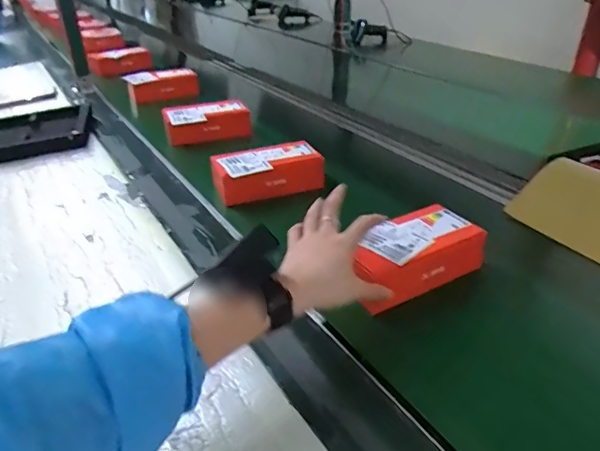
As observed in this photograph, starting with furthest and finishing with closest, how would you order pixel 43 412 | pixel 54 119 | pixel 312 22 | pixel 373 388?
1. pixel 312 22
2. pixel 54 119
3. pixel 373 388
4. pixel 43 412

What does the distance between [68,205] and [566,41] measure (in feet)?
7.072

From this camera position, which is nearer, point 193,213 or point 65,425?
point 65,425

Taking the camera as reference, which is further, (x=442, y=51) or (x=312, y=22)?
(x=312, y=22)

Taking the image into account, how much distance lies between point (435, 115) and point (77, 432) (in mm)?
1946

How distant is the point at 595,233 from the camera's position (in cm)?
67.4

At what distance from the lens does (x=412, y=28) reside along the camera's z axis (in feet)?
6.066

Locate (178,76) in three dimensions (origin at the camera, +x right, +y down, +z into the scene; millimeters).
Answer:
(-339, -413, 1341)

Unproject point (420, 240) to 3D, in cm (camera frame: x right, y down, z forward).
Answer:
(14.8, 1.9, 59.6)

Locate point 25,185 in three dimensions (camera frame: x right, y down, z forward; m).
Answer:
(-0.548, -0.080, 0.963)

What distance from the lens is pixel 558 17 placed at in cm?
205.0

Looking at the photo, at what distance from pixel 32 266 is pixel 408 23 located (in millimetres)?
1604

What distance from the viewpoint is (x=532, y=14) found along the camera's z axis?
2.013m

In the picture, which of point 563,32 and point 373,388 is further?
point 563,32

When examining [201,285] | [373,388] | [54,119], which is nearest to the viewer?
[201,285]

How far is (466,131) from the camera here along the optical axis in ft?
6.731

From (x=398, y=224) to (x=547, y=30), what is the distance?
1918 mm

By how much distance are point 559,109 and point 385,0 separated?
828 millimetres

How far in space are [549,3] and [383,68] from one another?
2.569 feet

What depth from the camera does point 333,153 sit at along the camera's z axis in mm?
1877

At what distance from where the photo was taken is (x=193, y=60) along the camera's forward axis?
9.121 feet

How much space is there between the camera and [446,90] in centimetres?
195.2

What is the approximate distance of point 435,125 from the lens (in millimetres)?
2045
